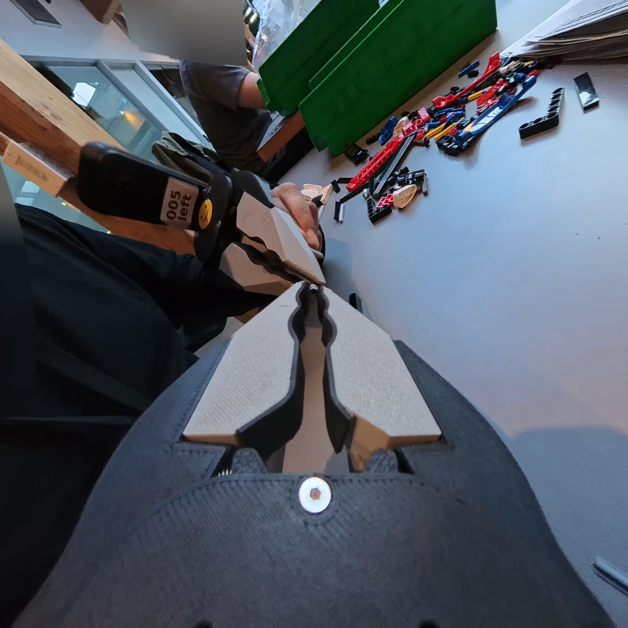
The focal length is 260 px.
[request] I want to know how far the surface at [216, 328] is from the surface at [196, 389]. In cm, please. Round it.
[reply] Approximately 38 centimetres.
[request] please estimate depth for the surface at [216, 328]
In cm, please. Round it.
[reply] Estimated at 43 centimetres.
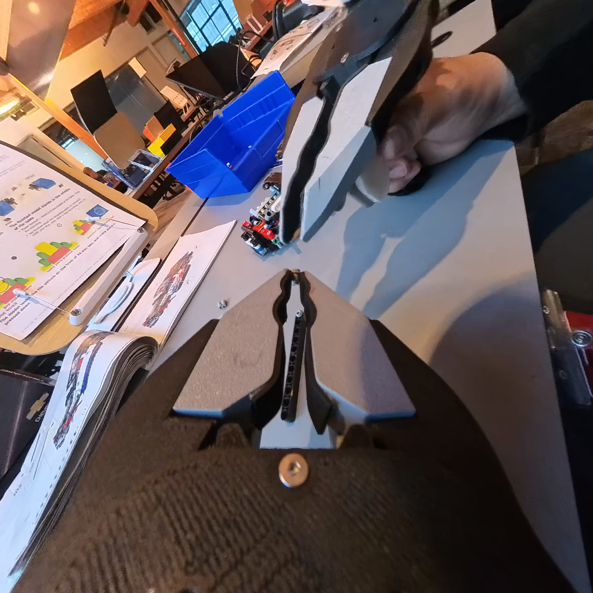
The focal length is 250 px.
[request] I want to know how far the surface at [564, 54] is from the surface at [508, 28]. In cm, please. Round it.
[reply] Approximately 4 centimetres.
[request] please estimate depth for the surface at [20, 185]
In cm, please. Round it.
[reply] Estimated at 45 centimetres.
